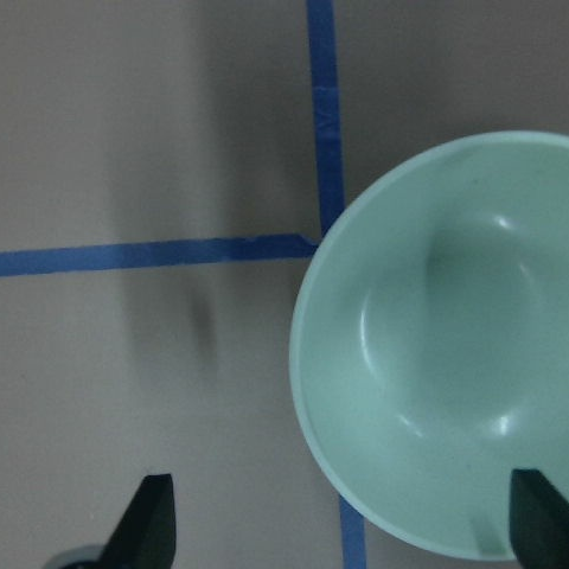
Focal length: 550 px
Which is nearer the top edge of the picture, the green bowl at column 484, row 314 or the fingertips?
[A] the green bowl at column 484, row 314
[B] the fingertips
[A] the green bowl at column 484, row 314
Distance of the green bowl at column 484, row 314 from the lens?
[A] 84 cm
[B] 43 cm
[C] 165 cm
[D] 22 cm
[D] 22 cm
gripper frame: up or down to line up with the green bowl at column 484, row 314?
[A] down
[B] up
[B] up
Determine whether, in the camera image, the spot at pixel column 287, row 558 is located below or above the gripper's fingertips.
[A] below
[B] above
[A] below
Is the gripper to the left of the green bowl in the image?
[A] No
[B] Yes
[B] Yes
